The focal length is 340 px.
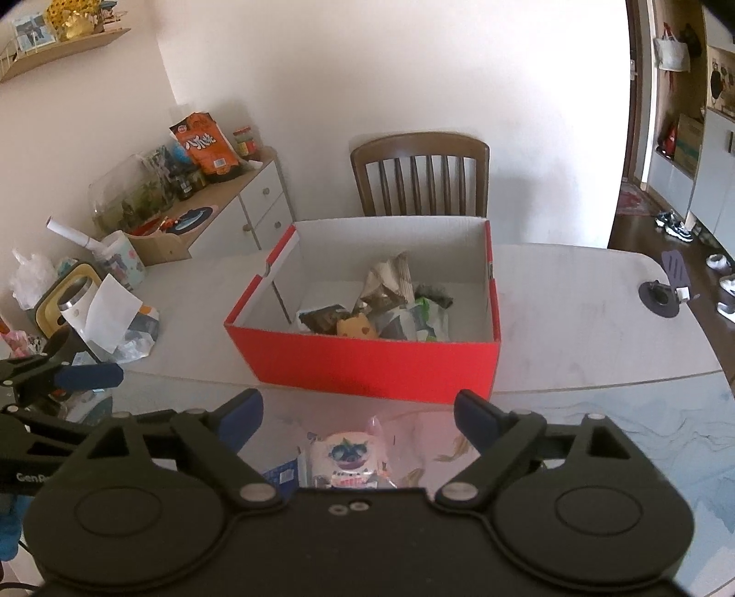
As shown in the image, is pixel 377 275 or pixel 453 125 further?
pixel 453 125

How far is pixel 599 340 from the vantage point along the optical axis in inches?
14.48

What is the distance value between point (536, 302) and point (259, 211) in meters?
0.886

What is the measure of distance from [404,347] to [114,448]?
249 millimetres

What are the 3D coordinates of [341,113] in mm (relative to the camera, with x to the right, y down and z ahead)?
(-61, -660, 997)

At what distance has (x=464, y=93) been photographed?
2.886 ft

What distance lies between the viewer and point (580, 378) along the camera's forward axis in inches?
13.32

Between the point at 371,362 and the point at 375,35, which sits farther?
the point at 375,35

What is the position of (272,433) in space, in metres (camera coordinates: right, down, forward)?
(-0.101, 0.138, 0.367)

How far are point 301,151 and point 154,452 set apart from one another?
47.95 inches

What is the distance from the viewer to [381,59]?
2.769 ft

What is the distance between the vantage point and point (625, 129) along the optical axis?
78.8 centimetres

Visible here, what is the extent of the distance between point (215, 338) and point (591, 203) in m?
1.301

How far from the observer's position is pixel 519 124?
0.907 m

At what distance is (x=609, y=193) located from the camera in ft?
3.207

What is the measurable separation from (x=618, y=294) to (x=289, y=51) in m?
1.111

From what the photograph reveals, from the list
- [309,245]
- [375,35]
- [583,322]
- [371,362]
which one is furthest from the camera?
[375,35]

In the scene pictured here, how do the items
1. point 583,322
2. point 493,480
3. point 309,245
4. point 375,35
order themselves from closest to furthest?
point 493,480 → point 583,322 → point 309,245 → point 375,35

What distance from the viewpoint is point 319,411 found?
0.380 m

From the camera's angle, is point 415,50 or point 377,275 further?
point 415,50

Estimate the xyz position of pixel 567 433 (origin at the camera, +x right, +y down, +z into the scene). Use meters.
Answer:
(0.054, 0.032, 0.074)

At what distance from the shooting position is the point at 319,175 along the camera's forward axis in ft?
3.854

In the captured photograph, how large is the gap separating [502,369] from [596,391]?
122 mm
